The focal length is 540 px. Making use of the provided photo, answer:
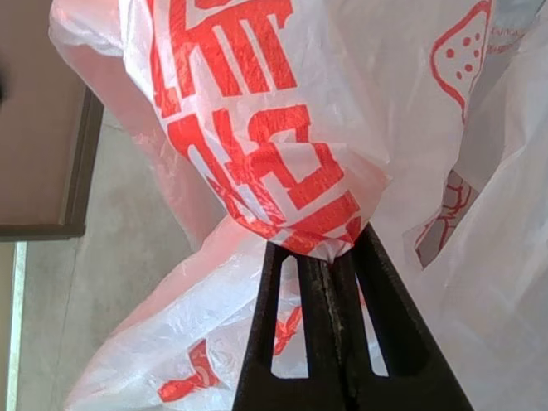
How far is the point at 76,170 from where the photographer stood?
86.0 cm

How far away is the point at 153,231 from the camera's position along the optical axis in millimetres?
759

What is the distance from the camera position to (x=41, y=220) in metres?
0.851

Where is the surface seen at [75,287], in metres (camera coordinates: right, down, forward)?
(-0.340, 0.142, 0.905)

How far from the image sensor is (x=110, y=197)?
2.739 feet

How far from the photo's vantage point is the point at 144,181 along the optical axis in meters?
0.778

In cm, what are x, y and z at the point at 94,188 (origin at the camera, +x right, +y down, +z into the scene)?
(-29.3, -2.7, 87.2)

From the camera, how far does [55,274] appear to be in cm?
94.7

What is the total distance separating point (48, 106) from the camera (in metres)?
0.797

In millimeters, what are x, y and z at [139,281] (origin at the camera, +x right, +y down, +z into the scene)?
(-198, 113, 785)

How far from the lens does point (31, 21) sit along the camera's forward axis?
0.737 metres

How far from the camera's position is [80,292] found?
2.940 feet
